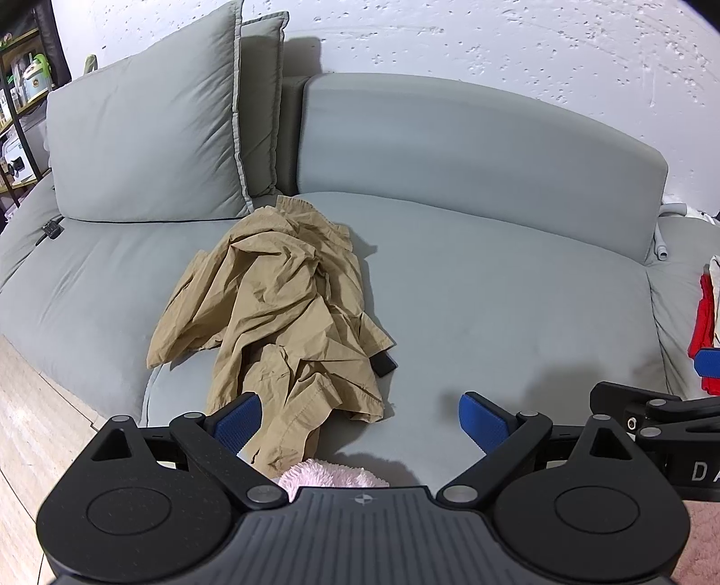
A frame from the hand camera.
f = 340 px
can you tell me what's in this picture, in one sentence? a black gripper with blue pads is held over a grey sofa that has a crumpled tan piece of clothing on it, with a rough white wall behind.
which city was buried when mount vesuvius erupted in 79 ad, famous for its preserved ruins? it was pompeii, near modern naples.
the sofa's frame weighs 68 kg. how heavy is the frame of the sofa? 68 kg
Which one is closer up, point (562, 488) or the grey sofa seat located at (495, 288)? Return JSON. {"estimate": "point (562, 488)"}
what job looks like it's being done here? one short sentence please it looks like the gripper is about to pick up or tidy the crumpled tan cloth on the sofa.
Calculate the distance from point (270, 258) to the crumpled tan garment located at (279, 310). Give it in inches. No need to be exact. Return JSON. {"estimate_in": 3}
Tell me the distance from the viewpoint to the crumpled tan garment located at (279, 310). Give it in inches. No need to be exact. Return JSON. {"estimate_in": 14}
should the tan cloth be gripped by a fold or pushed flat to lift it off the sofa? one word gripped
